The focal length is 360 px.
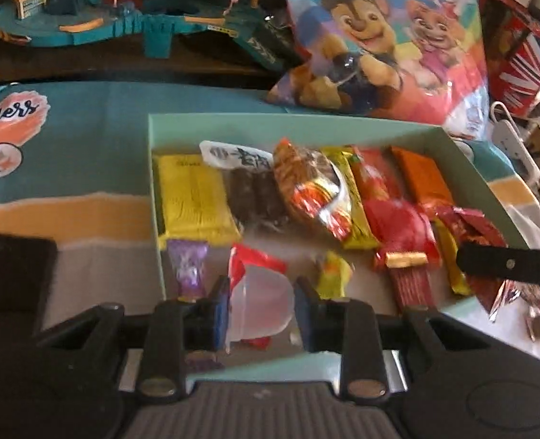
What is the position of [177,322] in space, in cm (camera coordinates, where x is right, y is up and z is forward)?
(-2.4, -2.7, 8.7)

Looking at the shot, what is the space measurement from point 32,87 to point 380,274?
487 mm

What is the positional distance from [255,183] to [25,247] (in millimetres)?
217

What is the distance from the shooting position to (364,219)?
0.34 m

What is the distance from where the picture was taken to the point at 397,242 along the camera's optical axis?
1.084 feet

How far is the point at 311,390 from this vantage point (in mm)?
63

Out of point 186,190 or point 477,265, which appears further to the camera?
point 186,190

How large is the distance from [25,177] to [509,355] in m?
0.39

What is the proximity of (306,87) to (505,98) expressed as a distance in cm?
61.3

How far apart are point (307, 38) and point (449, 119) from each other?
0.26m

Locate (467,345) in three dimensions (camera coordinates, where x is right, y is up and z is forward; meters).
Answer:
(0.051, -0.033, 0.077)

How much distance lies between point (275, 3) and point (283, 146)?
44.4 cm

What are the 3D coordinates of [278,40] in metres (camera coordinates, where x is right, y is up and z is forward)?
(0.015, 0.288, 0.524)

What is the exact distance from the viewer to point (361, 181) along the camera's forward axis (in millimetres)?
396

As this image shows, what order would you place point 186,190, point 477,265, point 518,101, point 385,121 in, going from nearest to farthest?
point 477,265, point 186,190, point 385,121, point 518,101

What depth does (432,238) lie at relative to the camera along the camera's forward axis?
1.100ft

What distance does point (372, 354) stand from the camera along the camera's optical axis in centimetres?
7.6

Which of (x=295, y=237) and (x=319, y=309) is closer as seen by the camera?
(x=319, y=309)

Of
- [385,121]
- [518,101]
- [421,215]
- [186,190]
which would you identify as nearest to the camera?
[186,190]

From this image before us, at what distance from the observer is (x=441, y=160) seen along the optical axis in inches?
17.81

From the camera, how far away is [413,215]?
341 mm

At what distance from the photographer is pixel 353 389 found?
0.06 m

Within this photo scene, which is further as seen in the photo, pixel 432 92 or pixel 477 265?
pixel 432 92
